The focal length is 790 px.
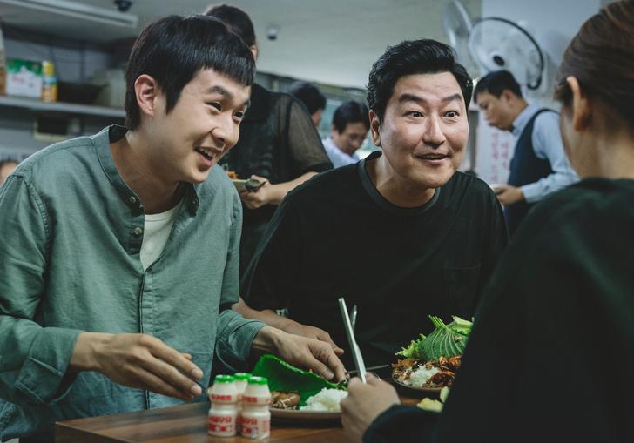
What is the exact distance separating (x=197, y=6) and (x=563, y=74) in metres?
6.57

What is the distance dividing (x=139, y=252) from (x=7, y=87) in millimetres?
6298

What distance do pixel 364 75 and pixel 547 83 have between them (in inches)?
232

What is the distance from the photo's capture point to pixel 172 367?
133 cm

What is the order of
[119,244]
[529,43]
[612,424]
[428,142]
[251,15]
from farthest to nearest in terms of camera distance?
[251,15] > [529,43] > [428,142] > [119,244] > [612,424]

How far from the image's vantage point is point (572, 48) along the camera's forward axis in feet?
3.59

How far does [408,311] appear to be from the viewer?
83.7 inches

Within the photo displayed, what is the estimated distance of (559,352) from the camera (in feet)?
2.94

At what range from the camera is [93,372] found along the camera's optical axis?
5.40 feet

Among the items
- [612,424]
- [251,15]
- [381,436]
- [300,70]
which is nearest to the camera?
[612,424]

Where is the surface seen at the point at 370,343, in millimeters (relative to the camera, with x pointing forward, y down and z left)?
(2082, 323, -142)

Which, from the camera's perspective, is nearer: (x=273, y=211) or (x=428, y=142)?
(x=428, y=142)

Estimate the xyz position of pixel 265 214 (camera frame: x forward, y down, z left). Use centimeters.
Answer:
(284, -3, 19)

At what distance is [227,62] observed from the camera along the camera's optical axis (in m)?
1.73

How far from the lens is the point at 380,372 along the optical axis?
6.07ft

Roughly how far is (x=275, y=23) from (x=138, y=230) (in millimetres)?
6400

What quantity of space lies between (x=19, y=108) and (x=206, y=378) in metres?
6.80

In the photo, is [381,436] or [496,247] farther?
[496,247]

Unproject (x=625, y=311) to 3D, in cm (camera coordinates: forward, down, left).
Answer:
(89, 10, -35)

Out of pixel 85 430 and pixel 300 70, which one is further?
pixel 300 70

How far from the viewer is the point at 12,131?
796 cm

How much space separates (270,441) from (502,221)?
129cm

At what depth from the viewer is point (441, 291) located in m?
2.16
